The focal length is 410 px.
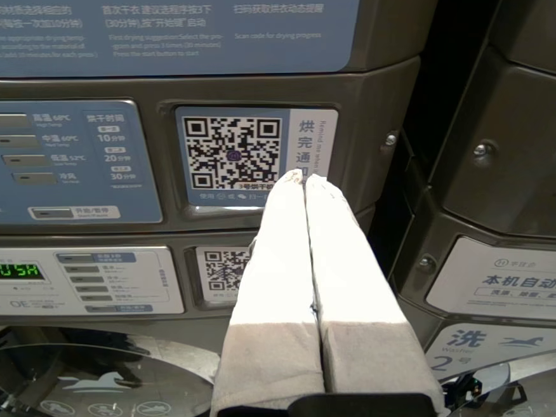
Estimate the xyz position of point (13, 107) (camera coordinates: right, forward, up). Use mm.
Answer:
(-151, 233, 57)

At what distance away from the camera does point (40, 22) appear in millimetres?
201

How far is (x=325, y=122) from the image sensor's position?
258mm

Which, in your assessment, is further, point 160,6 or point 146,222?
point 146,222

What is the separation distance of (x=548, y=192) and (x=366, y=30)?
18.5cm

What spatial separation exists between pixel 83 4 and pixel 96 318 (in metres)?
0.304

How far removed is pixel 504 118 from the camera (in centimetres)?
27.9

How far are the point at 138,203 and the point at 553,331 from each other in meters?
0.434

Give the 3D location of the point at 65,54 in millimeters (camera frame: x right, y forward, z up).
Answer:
(-110, 213, 79)

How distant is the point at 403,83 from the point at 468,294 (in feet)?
0.771

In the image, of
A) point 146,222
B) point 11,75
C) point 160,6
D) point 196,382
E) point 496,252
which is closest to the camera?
point 160,6

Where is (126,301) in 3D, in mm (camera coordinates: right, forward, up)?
(-141, 383, -86)

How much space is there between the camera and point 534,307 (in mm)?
409

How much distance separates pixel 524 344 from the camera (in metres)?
0.463

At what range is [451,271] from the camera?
385 mm

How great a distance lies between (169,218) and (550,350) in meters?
0.444

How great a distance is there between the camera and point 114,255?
0.334m

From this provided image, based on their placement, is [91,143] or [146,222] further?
[146,222]

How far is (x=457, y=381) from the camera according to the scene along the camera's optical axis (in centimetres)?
57.1

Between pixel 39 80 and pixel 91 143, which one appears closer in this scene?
pixel 39 80

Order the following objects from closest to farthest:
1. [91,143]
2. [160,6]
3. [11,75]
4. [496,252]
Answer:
[160,6] → [11,75] → [91,143] → [496,252]

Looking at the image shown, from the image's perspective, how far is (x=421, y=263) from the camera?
1.316 feet

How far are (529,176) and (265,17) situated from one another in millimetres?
212
